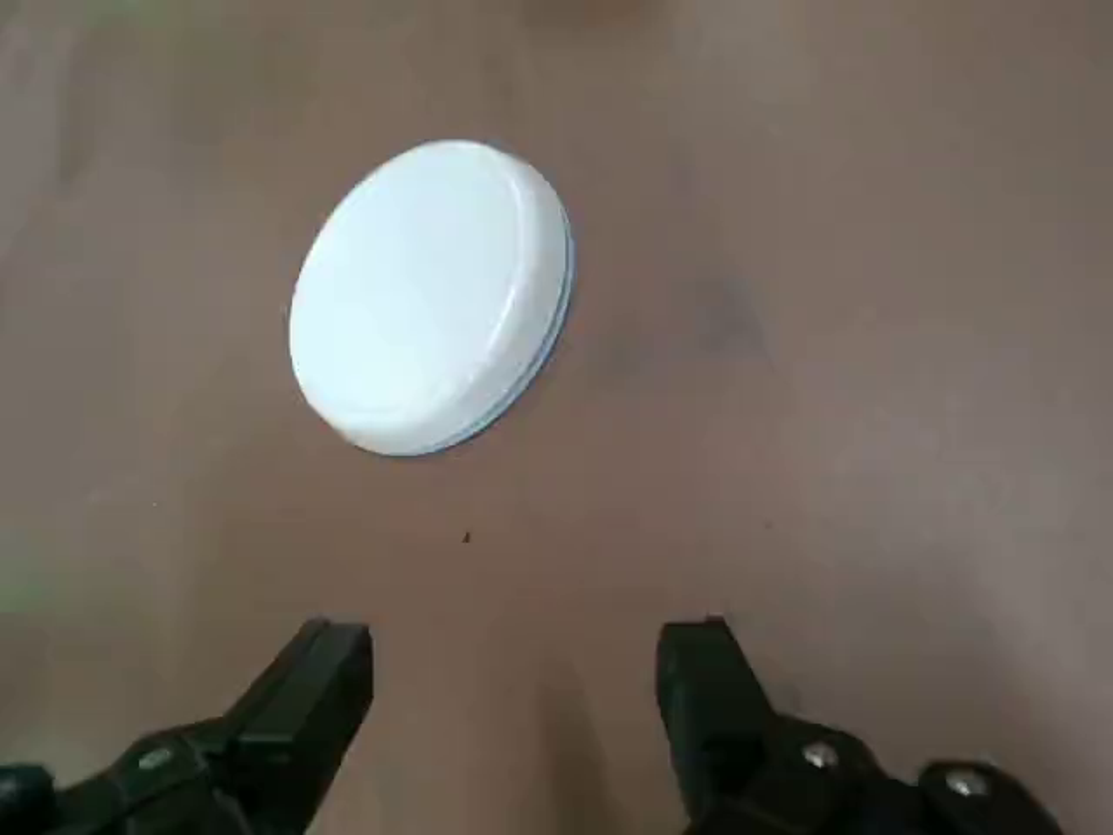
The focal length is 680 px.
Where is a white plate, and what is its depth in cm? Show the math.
Position in the image: (419, 296)
Edges: (357, 446), (503, 153)
Size in pixels = sqrt((503 - 357)^2 + (446 - 153)^2) = 327 px
Real size: about 16.8 cm
Distance from the camera = focal length * real size / size in pixels = 680 * 16.8 / 327 = 34.9 cm
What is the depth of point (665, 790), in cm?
25.3
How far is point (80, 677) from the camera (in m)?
0.43
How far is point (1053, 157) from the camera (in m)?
0.25
